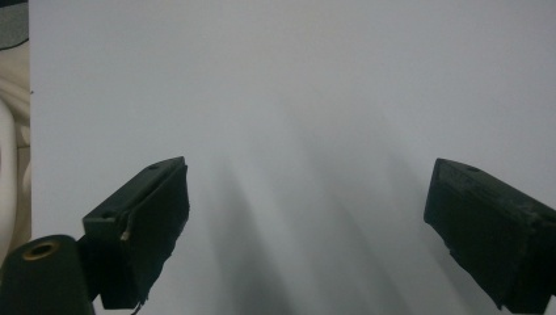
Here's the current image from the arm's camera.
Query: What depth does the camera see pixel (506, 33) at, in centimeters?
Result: 19.4 cm
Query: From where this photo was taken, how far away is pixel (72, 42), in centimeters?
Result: 21.0 cm
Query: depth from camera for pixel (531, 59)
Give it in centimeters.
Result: 18.0 cm
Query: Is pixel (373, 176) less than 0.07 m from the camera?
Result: no
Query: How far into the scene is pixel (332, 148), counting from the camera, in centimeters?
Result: 15.2 cm
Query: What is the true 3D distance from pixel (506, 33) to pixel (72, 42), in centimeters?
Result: 30.9 cm
